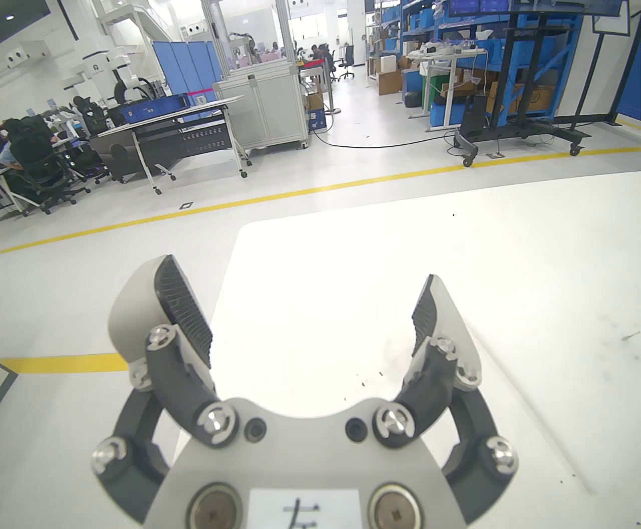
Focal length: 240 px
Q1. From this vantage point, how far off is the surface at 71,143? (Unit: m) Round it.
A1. 3.33 m.

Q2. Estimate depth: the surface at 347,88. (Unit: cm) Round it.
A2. 487 cm.

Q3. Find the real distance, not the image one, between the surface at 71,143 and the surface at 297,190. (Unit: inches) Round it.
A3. 154 in.

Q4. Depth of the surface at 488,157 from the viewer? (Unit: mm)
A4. 2000 mm.

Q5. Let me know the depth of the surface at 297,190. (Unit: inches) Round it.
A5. 83 in.

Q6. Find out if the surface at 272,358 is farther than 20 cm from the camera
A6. Yes.

